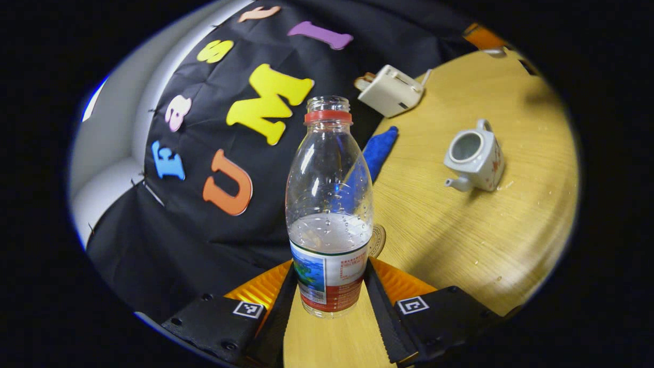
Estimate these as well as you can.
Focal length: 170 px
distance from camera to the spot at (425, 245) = 7.5in
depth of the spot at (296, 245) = 3.9in
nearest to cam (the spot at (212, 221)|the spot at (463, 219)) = The spot at (463, 219)
